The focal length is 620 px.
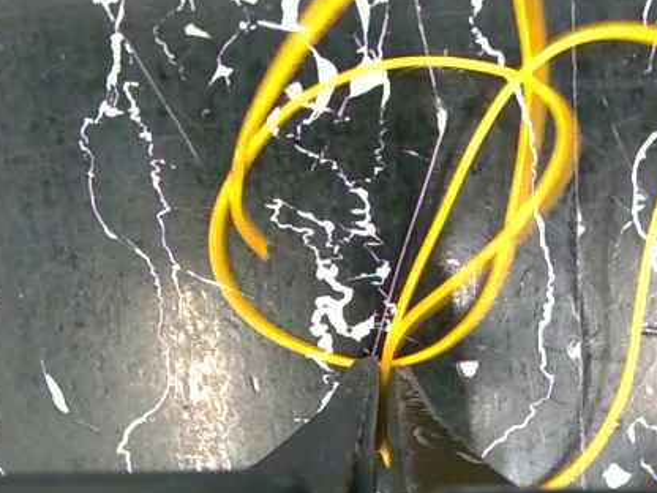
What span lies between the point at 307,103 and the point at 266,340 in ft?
0.188

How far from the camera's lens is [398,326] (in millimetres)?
150

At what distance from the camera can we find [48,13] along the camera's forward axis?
15.3 cm

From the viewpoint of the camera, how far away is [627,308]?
5.71 inches

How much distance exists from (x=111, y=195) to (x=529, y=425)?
0.383ft

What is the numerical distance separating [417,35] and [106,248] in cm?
8.9

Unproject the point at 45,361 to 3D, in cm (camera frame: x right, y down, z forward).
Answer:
(-6.9, 2.8, 15.7)

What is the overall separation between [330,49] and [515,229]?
6.1 centimetres

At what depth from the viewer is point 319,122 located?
14.9 centimetres

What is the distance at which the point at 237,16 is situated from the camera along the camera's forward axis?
0.150 metres

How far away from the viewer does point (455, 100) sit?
146 millimetres

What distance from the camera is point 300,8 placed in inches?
5.84

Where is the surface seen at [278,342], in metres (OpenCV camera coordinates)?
(-0.012, 0.024, 0.152)

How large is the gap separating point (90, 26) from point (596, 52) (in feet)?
0.386

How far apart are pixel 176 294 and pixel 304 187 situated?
1.60 inches

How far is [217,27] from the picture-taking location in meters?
0.150

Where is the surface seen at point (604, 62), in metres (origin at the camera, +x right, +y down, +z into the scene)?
(0.065, -0.044, 0.143)

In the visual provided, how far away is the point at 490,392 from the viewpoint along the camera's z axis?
0.487 feet
